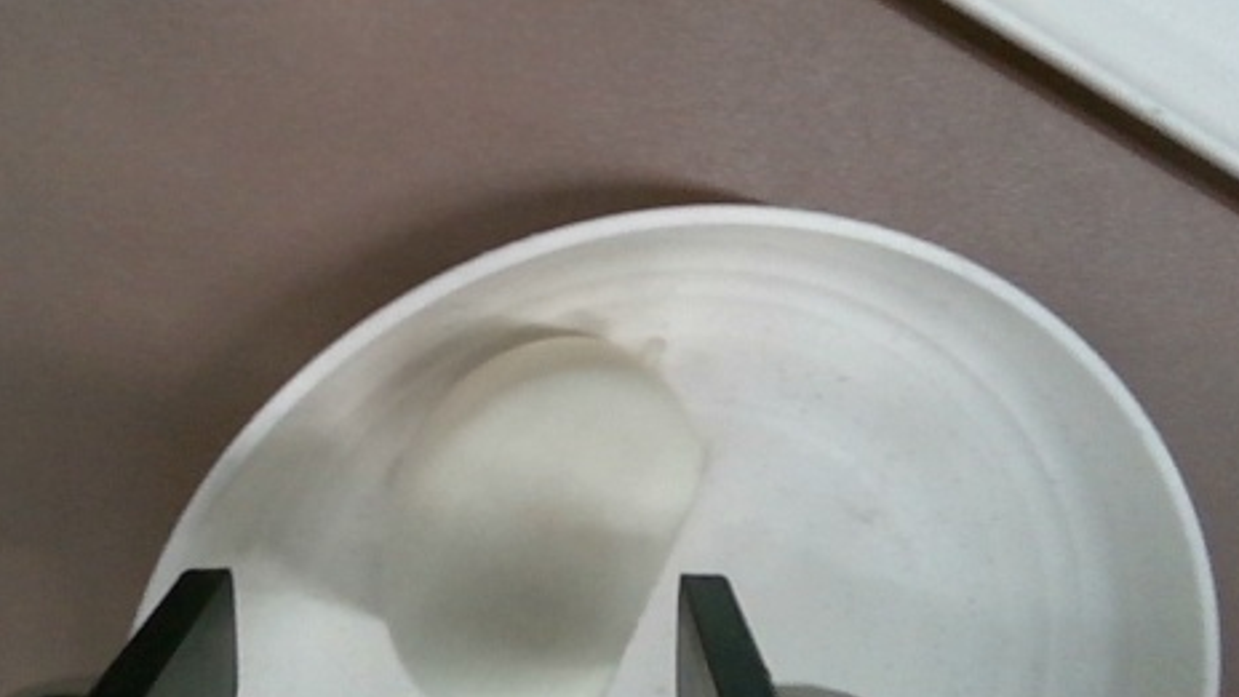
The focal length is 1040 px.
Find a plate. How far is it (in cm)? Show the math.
Position in the image: (946, 522)
Opposite edges: (162, 562), (1201, 532)
Span in the image = √((1201 - 162)² + (562 - 532)²) = 1039 px
Physical span ≈ 17.7 cm
Distance = focal length × physical span / span in the image = 1040 × 17.7 / 1039 = 17.7 cm
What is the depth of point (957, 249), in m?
0.193
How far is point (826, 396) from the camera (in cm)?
18.6
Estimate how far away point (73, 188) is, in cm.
17.4
